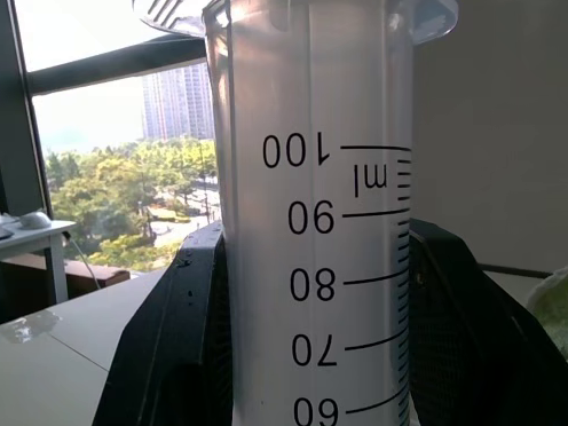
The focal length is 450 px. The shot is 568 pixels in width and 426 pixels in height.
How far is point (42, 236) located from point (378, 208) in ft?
3.75

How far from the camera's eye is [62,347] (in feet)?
1.50

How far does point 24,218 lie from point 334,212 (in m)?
1.21

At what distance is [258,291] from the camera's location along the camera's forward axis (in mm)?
76

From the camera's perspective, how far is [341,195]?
0.07 metres

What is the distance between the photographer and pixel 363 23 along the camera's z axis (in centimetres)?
7.0

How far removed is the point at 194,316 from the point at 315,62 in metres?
0.04

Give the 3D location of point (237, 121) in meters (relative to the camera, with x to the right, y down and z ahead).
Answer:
(-0.008, -0.015, 0.073)

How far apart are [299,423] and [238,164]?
4.5 centimetres

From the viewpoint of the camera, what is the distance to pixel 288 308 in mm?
74

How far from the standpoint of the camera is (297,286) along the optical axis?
0.07m

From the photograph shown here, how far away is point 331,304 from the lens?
73mm

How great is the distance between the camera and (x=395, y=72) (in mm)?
74

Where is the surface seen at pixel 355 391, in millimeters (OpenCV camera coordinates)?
(12, 30, 76)

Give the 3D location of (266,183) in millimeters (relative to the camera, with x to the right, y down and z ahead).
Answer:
(-3, -5, 72)

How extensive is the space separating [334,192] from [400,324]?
0.085 ft

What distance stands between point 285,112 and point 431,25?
0.122 feet

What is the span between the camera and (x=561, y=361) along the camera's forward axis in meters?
0.06
